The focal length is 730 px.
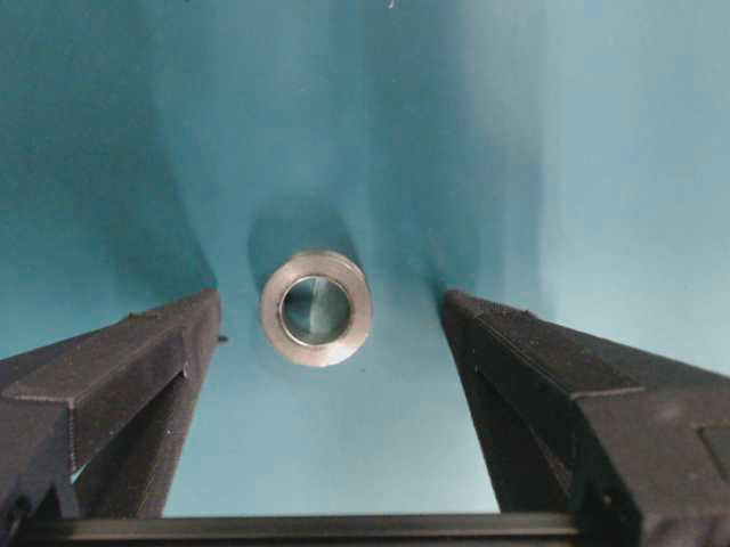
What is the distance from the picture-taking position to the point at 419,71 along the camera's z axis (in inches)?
5.63

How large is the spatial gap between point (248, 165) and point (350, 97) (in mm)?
25

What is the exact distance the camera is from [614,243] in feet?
0.487

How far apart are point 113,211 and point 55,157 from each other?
1.6cm

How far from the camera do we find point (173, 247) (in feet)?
0.484

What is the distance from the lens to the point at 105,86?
0.143 meters

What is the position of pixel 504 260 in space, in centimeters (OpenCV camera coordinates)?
(3.1, -0.2, 14.9)

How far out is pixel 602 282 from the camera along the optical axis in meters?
0.150

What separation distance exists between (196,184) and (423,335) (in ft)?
0.183

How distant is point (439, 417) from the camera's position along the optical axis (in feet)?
0.504

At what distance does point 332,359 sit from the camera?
0.145 meters

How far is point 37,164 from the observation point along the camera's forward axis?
0.476ft

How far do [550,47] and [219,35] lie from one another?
65 millimetres

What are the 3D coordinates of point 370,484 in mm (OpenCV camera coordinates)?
(4, 47, 156)

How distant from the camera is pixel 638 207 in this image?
0.147 m

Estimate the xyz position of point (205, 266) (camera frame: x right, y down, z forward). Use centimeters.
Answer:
(-3.0, 0.0, 14.8)

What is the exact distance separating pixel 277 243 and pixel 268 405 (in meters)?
0.034

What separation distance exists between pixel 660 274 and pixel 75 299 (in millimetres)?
121
